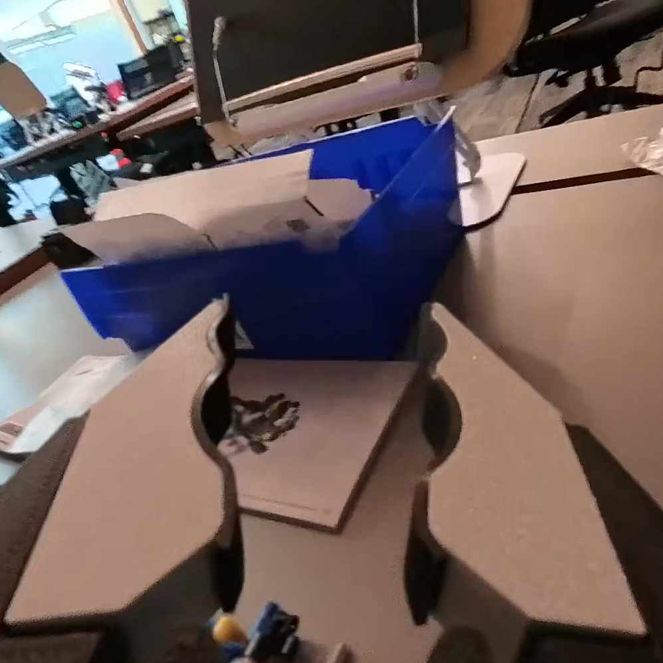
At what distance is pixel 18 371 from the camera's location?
1.891 ft

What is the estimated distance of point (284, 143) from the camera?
8.764ft

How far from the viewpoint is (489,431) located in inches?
3.50

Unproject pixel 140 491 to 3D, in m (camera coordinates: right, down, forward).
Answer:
(-0.028, 0.024, 0.077)

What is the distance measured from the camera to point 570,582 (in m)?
0.065

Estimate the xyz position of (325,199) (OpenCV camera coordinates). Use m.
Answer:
(-0.004, -0.080, 0.335)

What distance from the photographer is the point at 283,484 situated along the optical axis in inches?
11.55

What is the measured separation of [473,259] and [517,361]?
14.2cm

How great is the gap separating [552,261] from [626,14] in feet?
6.843

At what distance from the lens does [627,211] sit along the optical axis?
0.413m

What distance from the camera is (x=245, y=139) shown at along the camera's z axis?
0.525 m

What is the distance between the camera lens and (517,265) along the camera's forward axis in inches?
15.85

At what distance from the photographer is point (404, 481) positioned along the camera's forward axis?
0.270 metres

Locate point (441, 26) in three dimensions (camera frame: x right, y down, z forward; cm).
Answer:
(7.7, -21.4, 38.9)
